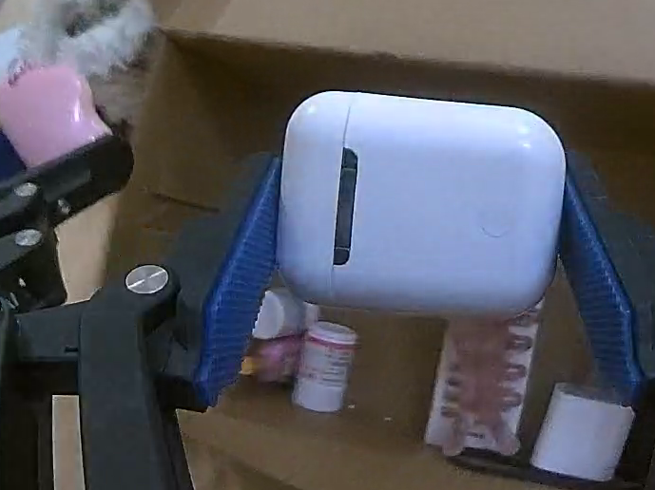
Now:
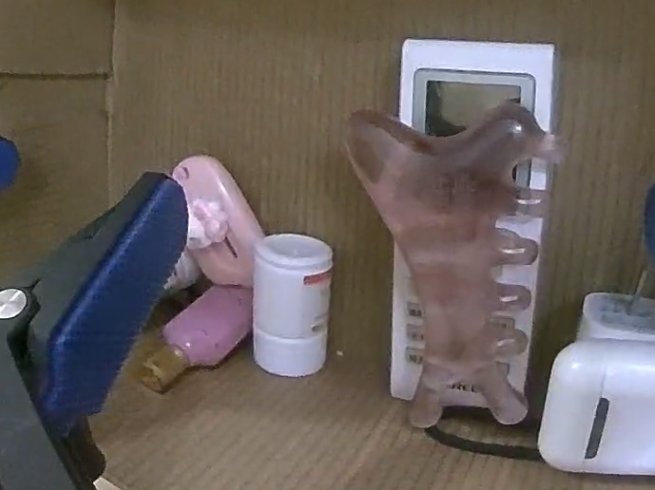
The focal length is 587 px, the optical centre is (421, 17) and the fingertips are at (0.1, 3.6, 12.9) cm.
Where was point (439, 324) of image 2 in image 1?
[470, 389]
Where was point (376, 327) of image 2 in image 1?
[408, 394]
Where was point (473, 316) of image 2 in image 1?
[490, 384]
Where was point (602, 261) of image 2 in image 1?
[568, 365]
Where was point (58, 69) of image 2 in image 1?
[208, 204]
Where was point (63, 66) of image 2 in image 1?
[211, 203]
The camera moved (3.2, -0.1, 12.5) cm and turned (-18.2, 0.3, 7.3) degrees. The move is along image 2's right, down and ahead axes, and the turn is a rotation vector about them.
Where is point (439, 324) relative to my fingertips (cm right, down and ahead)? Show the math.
Same point in image 1: (470, 389)
Lens distortion: too large to triangulate
Estimated depth: about 15.3 cm
Right of the camera: about 0.5 cm
Down from the camera: about 8.9 cm
From the fingertips = (right, down, depth) - fingertips = (0.5, 8.9, 15.3) - (0.1, 3.6, 12.9) = (0.4, 5.3, 2.4) cm
Would the fingertips close on that exact spot? no
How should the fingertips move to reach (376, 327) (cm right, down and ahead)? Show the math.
Same point in image 1: (408, 394)
Lens distortion: too large to triangulate
Estimated depth: about 18.4 cm
Right of the camera: about -1.6 cm
Down from the camera: about 10.8 cm
From the fingertips = (right, down, depth) - fingertips = (-1.6, 10.8, 18.4) - (0.1, 3.6, 12.9) = (-1.7, 7.2, 5.5) cm
Would the fingertips close on that exact spot? no
